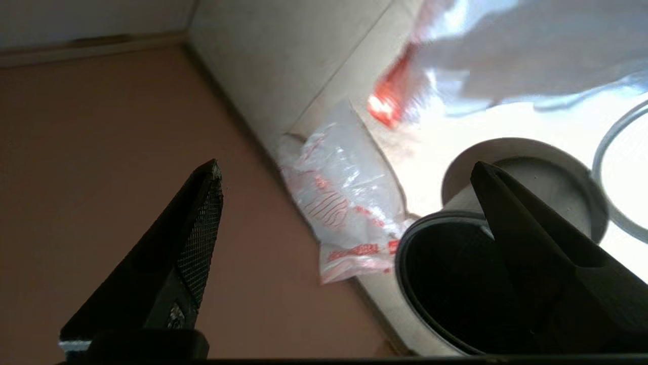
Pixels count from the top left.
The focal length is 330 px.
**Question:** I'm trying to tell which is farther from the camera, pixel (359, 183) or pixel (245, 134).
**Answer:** Pixel (245, 134).

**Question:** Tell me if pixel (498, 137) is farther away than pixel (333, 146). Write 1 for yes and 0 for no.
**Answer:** 0

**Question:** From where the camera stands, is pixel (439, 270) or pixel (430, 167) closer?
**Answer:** Pixel (439, 270).

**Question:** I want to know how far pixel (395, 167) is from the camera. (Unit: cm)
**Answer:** Around 76.4 centimeters.

